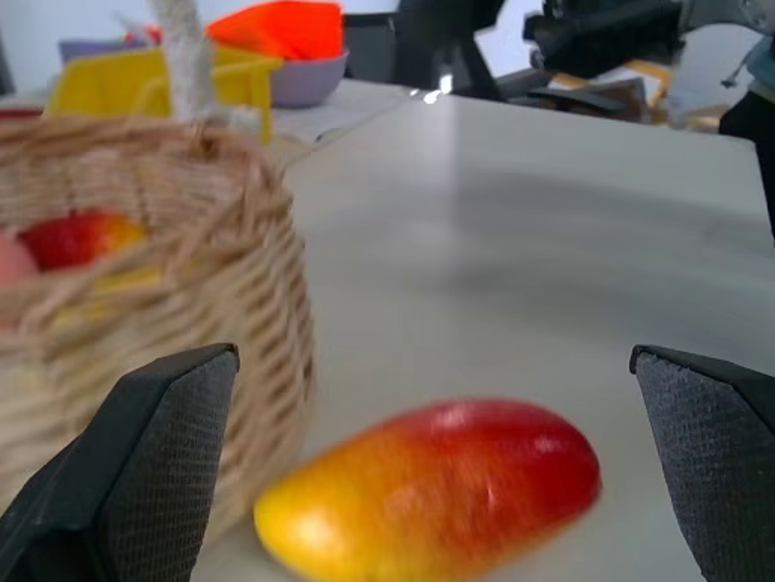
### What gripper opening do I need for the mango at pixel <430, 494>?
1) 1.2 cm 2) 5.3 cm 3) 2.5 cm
2

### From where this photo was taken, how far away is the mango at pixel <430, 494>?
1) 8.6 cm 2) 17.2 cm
2

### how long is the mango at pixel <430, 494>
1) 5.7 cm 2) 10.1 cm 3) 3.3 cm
2

